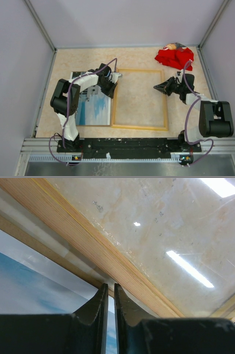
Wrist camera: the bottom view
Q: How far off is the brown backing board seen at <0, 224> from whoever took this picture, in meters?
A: The depth is 0.103 meters.
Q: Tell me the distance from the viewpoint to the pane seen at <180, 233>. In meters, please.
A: It's about 0.160 meters away.
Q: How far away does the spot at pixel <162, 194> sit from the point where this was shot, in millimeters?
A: 135 millimeters.
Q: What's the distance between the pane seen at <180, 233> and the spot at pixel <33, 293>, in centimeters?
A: 14.8 centimeters
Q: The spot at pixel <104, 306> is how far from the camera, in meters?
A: About 0.088 meters.
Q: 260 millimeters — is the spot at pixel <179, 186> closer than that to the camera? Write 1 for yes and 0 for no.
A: 1
